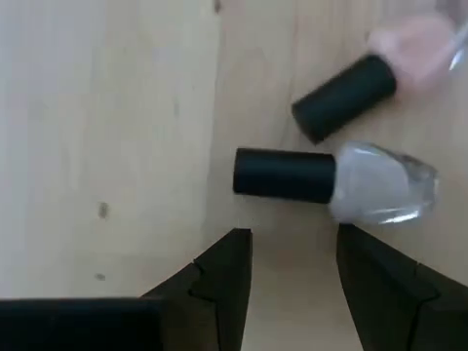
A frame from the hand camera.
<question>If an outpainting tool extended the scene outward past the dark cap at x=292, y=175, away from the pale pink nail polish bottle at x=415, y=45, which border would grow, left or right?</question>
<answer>left</answer>
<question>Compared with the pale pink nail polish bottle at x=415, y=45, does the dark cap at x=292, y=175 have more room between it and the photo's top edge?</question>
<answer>yes</answer>
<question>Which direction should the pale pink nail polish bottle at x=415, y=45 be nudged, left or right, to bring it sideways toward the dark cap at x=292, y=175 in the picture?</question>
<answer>left</answer>
